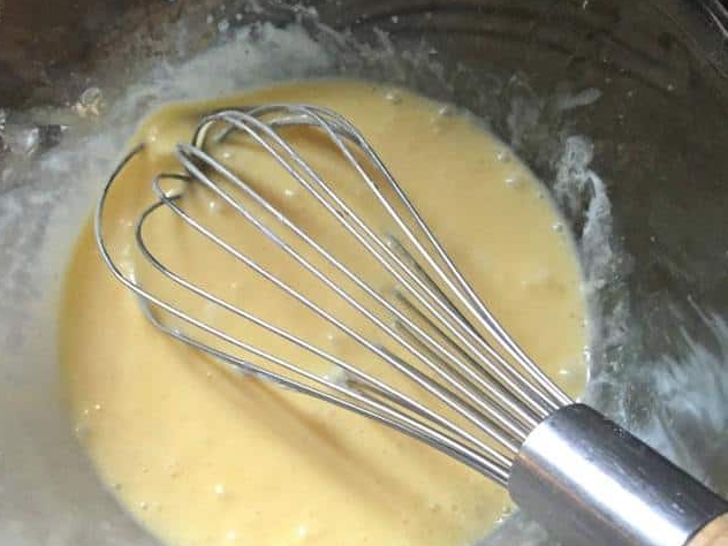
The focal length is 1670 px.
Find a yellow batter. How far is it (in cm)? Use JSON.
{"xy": [278, 440], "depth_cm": 47.1}
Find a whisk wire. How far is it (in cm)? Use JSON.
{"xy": [395, 312], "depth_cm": 44.2}
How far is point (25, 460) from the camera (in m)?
0.460
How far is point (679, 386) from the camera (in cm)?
44.3
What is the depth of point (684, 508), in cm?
34.8
